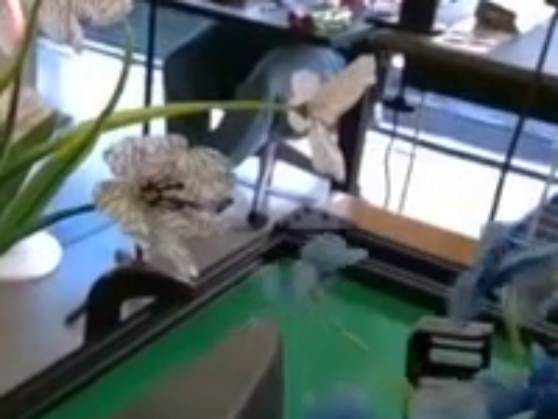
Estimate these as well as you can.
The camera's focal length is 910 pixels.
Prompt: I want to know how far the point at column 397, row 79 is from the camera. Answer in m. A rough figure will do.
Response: 1.20

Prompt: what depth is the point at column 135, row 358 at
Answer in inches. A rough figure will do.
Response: 27

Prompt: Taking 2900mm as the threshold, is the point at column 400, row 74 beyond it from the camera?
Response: no

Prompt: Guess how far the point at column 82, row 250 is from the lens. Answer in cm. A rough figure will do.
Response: 261

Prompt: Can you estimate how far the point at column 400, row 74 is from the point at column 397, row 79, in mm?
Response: 11

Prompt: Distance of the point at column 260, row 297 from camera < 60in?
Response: yes

